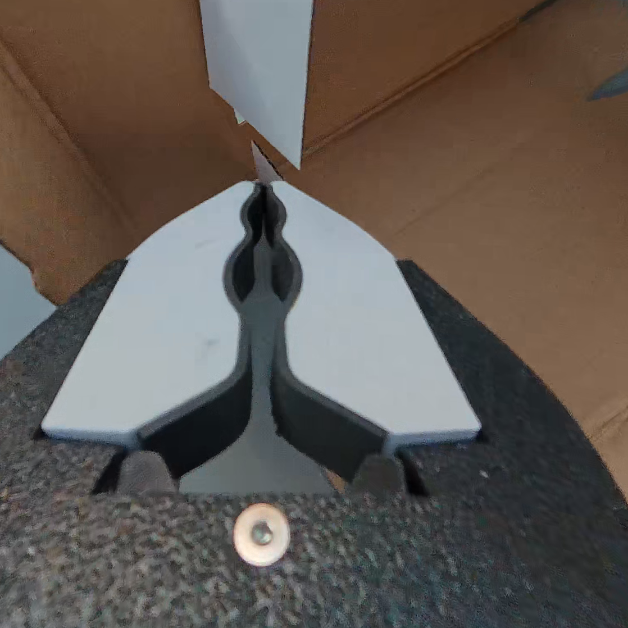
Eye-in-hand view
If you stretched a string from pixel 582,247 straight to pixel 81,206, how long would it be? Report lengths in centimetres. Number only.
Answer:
19.6
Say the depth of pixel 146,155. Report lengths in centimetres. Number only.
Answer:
13.9
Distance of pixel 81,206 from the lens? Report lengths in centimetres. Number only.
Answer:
12.2
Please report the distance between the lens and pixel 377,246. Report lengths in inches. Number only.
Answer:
3.9
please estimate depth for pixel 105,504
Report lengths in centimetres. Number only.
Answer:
5.4
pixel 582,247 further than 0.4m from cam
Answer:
No.
